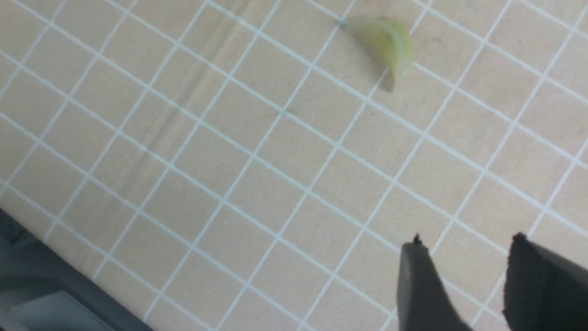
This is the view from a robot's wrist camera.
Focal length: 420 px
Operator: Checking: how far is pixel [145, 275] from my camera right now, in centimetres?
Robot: 30.4 centimetres
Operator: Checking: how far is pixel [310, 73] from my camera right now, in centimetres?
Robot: 30.8 centimetres
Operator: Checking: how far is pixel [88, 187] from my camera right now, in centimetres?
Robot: 31.3 centimetres
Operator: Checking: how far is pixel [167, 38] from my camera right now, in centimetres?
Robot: 31.9 centimetres
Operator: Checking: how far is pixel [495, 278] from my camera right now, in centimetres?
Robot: 28.6 centimetres
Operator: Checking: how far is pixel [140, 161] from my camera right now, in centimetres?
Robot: 31.2 centimetres
